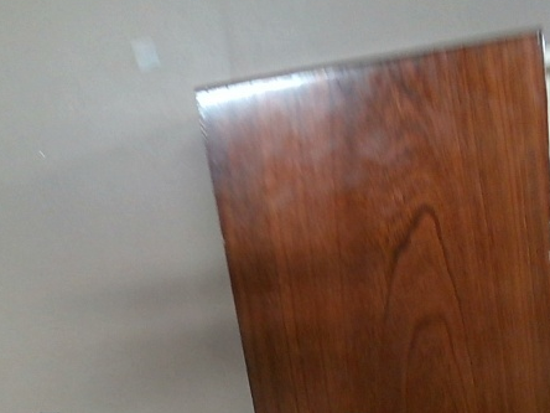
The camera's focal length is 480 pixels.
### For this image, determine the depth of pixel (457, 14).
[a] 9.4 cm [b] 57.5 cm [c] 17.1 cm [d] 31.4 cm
b

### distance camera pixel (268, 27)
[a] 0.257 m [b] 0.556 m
b

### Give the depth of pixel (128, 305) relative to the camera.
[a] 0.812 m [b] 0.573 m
b

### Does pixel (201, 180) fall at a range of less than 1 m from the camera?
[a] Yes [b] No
a

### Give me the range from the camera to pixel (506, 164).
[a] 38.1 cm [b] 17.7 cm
a

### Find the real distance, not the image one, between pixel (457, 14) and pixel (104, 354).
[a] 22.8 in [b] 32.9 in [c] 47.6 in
a

